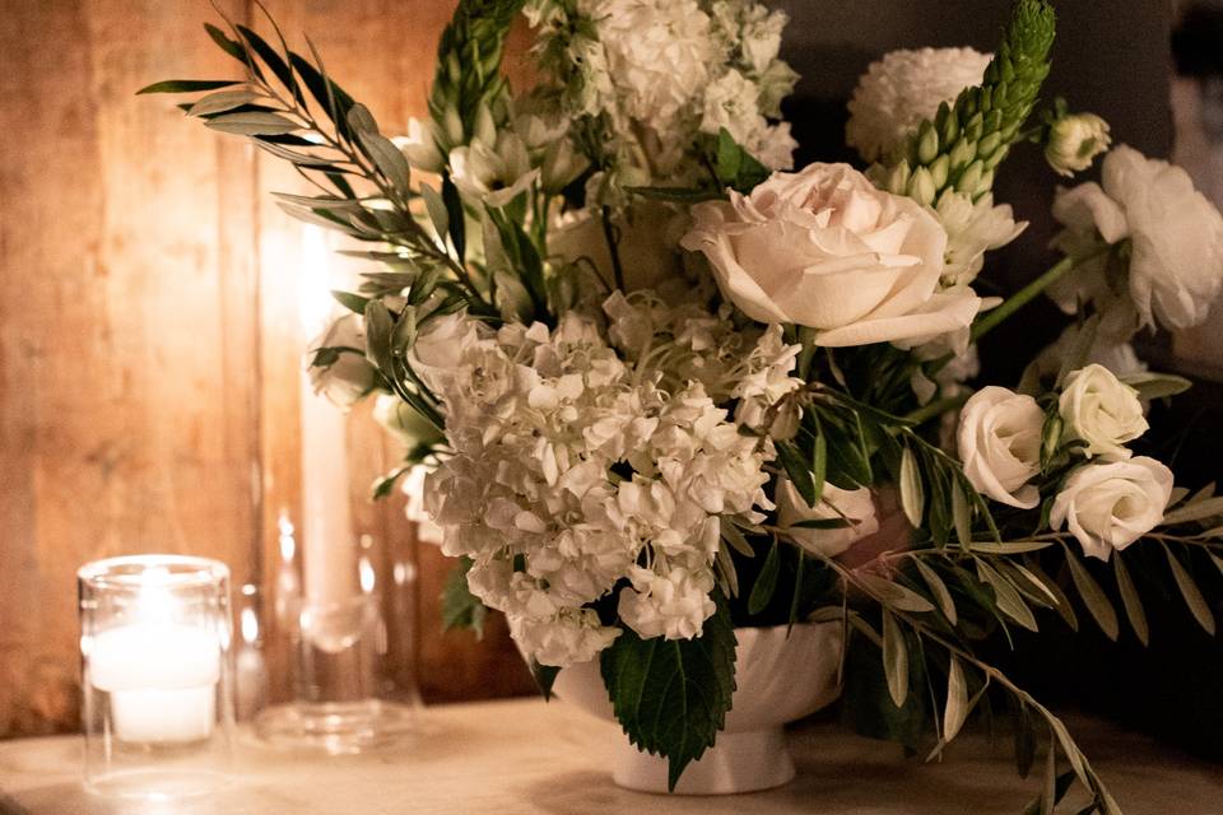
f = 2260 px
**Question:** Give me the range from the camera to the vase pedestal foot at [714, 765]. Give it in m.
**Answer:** 1.14 m

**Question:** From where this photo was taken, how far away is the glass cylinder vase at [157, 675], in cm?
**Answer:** 117 cm

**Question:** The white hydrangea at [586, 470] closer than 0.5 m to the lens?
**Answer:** no

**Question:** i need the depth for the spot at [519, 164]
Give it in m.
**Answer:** 1.09 m

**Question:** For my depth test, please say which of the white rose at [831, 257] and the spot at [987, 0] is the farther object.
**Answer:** the spot at [987, 0]

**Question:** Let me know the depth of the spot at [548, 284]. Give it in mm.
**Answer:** 1134 mm

